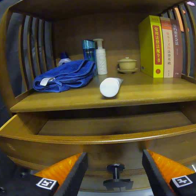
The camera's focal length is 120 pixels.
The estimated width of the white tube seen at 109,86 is 1.5 in.
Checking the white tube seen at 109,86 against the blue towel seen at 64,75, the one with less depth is the white tube.
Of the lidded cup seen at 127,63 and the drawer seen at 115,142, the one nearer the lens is the drawer.
